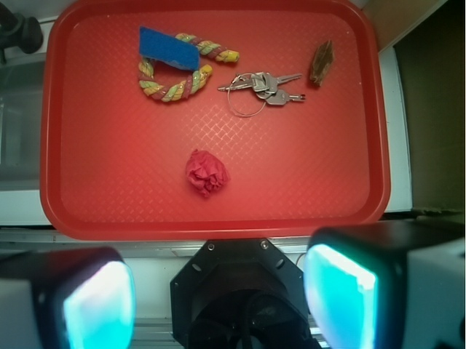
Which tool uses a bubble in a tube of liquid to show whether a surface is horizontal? A spirit level
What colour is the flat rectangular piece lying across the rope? The flat rectangular piece is blue.
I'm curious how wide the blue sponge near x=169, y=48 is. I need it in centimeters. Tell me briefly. To fit around the blue sponge near x=169, y=48, the fingers should spread 3.1 centimeters.
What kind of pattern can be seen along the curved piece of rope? The rope has twisted, multicoloured stripes running along it.
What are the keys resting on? A red tray
